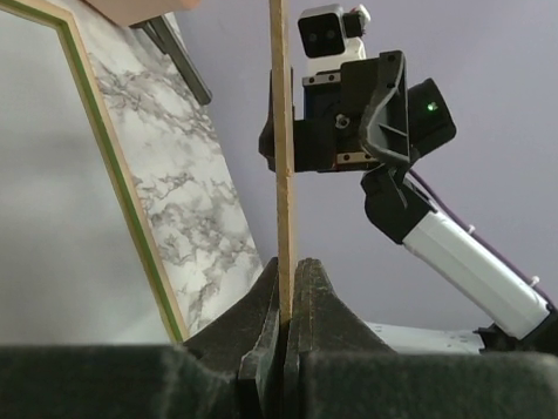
Camera-wise, the surface at [388, 326] or the surface at [402, 285], which is closer? Tell me briefly. -> The surface at [388, 326] sits closer.
Camera-wise, the surface at [436, 234] or the surface at [61, 400], which is closer? Tell me briefly. -> The surface at [61, 400] sits closer.
Camera-wise, the surface at [478, 389] or the surface at [344, 36], which is closer? Tell me briefly. -> The surface at [478, 389] sits closer.
distance from camera to the surface at [541, 220]? A rough figure will do. Tell me briefly. -> I'd estimate 76cm.
